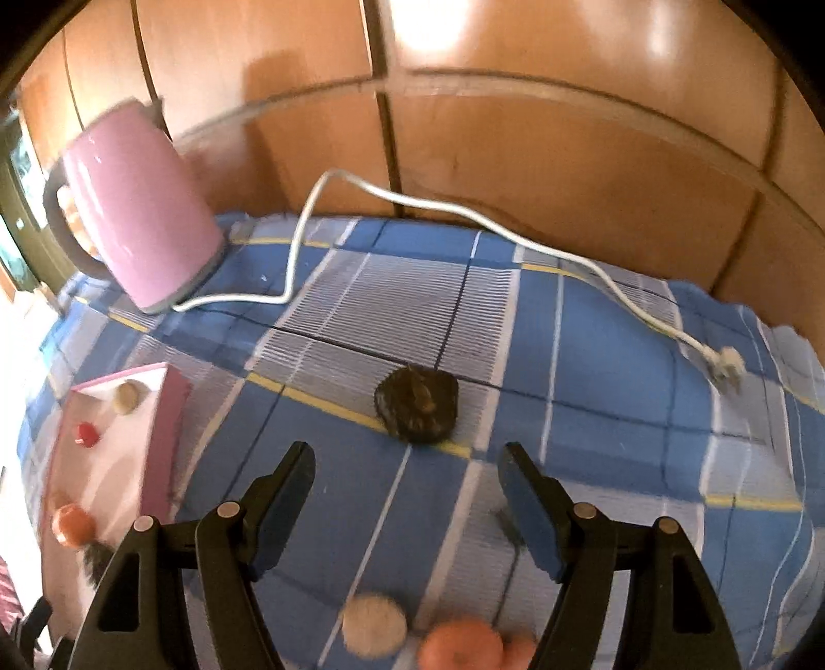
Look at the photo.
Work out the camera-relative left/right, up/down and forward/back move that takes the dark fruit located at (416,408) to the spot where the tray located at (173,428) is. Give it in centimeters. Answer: Left 17.8 cm, down 2.4 cm, forward 1.5 cm.
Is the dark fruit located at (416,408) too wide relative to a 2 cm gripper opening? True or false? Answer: True.
